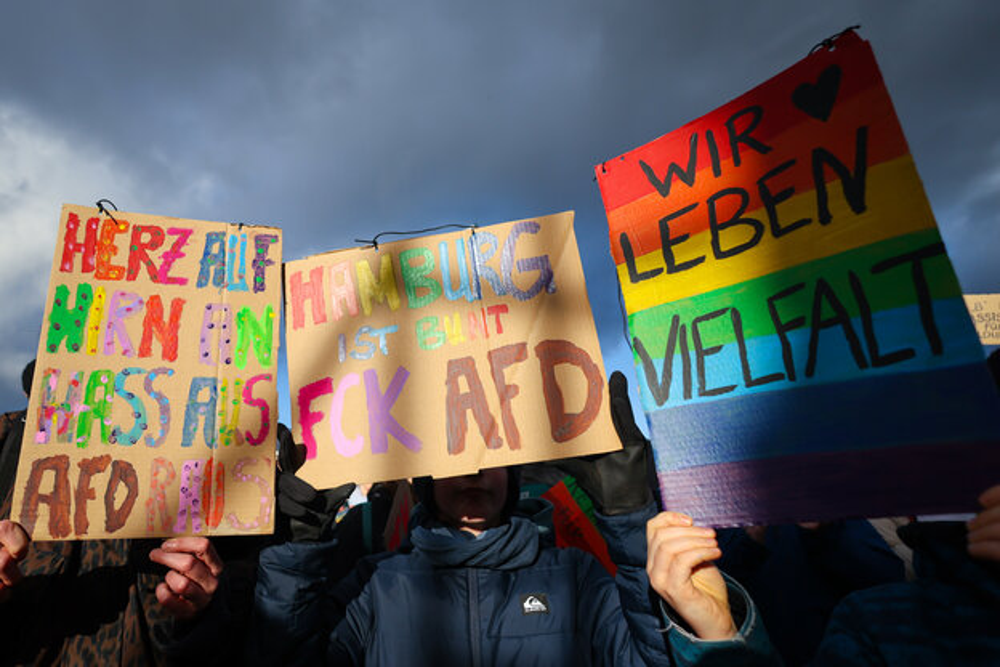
<question>Estimate the handwritten sign at <446, 355>'s real width, not how big it looks in the image. Measure in metres. Use a full sentence.</question>
<answer>In reality, the handwritten sign at <446, 355> is 0.483 meters wide.</answer>
<question>Edge to edge, how wide is the brown cardboard at <153, 382>? Measure in metres. Use a full sentence.</question>
<answer>For the brown cardboard at <153, 382>, the width is 0.367 meters.</answer>
